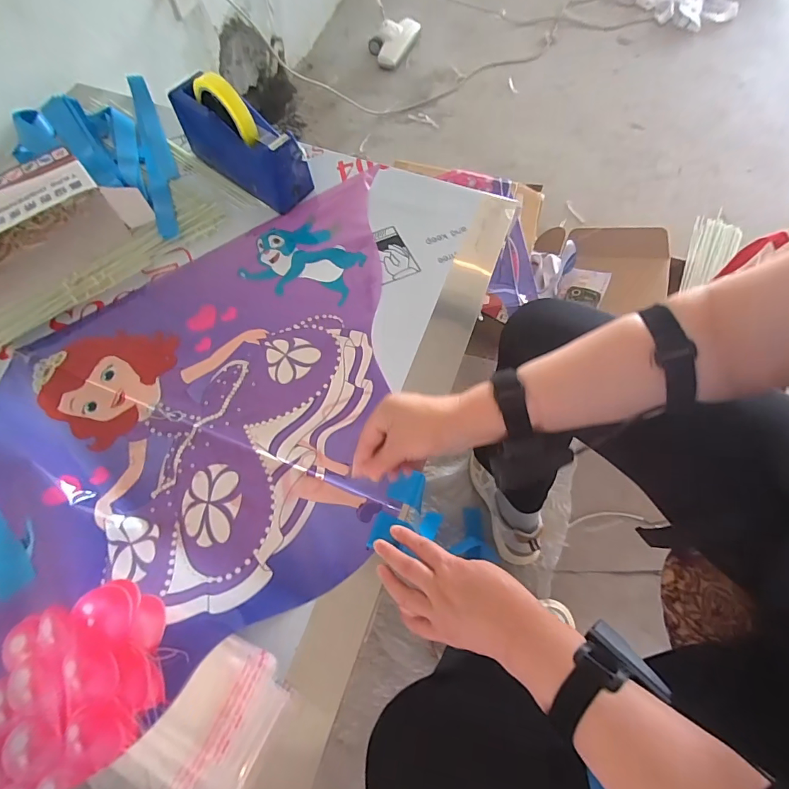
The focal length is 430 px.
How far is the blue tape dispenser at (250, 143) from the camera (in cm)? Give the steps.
Edges: (174, 87), (306, 197)
Physical size ≈ 24.3 cm
Apparent size = sqrt((306 - 174)^2 + (197 - 87)^2) = 172 px
Depth = focal length * physical size / apparent size = 430 * 24.3 / 172 = 60.8 cm
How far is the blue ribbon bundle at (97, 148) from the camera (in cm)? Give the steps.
Edges: (14, 157), (174, 157)
Physical size ≈ 23.8 cm
Apparent size = 174 - 14 = 160 px
Depth = focal length * physical size / apparent size = 430 * 23.8 / 160 = 64.0 cm
